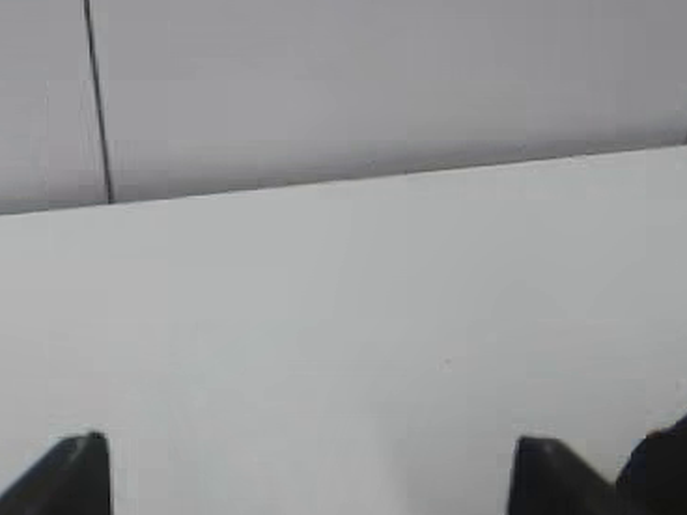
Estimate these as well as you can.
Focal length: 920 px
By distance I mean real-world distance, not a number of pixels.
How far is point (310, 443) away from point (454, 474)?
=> Approx. 6.5 cm
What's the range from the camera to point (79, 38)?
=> Approx. 45.9 cm
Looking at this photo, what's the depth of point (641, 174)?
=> Approx. 59.8 cm
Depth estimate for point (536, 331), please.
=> Approx. 48.3 cm
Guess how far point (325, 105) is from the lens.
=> Approx. 54.3 cm
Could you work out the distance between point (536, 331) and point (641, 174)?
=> Approx. 17.2 cm
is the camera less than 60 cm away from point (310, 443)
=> Yes
